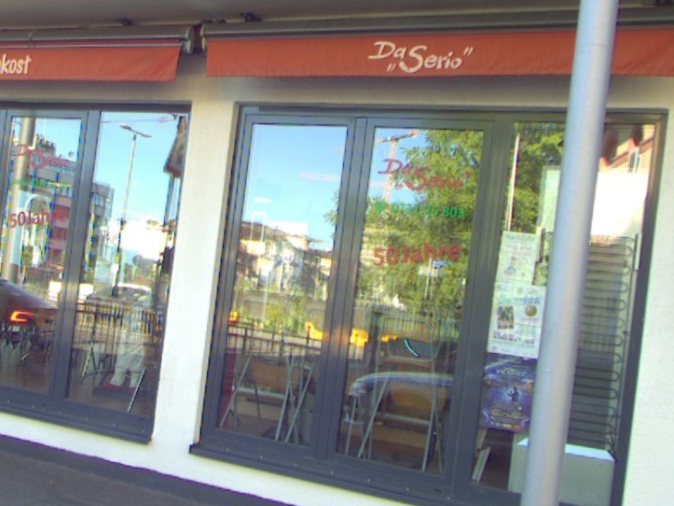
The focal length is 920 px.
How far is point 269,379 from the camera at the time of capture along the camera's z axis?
22.5ft

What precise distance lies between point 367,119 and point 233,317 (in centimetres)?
159

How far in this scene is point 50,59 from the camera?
21.4ft

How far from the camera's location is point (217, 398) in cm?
640

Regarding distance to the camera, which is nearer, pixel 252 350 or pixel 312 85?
pixel 312 85

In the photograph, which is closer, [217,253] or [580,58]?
[580,58]

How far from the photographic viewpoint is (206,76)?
6.55m

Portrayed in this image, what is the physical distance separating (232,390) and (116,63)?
243cm

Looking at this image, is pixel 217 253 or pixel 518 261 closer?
pixel 518 261

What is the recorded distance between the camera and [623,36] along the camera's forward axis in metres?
2.17

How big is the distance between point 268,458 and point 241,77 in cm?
246

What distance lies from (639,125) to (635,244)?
0.66 meters

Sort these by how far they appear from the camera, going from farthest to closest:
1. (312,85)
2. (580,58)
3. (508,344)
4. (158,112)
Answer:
(158,112), (312,85), (508,344), (580,58)

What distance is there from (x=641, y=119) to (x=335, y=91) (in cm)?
181

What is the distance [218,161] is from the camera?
6.47 metres

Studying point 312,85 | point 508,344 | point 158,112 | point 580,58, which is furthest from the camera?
point 158,112

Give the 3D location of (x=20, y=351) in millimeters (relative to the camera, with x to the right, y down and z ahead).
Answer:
(-4308, 1286, 12014)

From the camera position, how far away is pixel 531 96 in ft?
19.3

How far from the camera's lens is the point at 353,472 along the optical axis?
6006 mm

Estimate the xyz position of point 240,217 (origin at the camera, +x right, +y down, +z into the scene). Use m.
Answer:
(-0.68, -0.24, 6.42)

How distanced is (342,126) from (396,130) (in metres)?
0.35

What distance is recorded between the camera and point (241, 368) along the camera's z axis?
22.4 ft

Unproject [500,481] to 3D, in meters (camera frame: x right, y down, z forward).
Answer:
(1.11, 1.54, 6.76)
